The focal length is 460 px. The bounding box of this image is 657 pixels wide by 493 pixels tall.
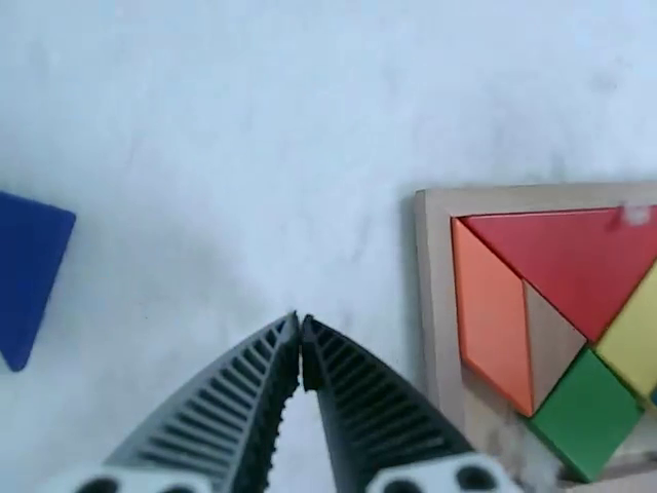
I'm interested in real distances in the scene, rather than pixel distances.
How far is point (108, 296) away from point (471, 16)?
154mm

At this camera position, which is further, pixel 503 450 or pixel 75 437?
pixel 503 450

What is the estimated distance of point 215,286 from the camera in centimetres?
14.6

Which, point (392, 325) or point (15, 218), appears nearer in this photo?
point (15, 218)

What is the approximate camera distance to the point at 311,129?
0.503 ft

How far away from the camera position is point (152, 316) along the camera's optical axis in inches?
5.58

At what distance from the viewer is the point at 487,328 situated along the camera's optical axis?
0.157 meters

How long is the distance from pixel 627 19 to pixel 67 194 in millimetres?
211

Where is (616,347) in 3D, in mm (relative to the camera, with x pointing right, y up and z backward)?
(102, -36, -166)

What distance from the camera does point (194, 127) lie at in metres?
0.146

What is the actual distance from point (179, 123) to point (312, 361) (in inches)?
3.37

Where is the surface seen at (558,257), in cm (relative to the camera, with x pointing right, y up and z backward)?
(8.0, -0.4, -16.3)

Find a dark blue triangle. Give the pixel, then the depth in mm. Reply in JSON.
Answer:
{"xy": [30, 267], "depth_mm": 129}

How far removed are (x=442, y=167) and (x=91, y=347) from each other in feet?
0.415

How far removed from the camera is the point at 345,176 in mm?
155

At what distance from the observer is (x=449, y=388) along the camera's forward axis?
15.5 cm

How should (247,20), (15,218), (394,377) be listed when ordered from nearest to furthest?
(394,377) < (15,218) < (247,20)

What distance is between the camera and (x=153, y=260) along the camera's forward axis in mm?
142
